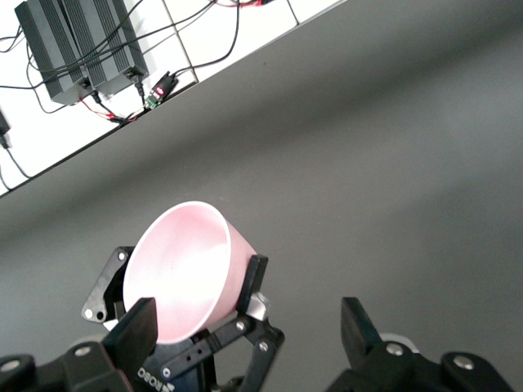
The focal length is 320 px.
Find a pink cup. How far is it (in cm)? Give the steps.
Location: (189, 260)
Edge pixels: (145, 233), (226, 315)
Size in the image = sqrt((226 - 145)^2 + (315 - 233)^2) = 115 px
Physical size: about 7.4 cm
Distance = focal length * physical size / size in the image = 320 * 7.4 / 115 = 20.6 cm
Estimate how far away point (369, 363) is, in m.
0.10
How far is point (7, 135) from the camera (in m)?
0.82
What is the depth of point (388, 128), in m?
0.58
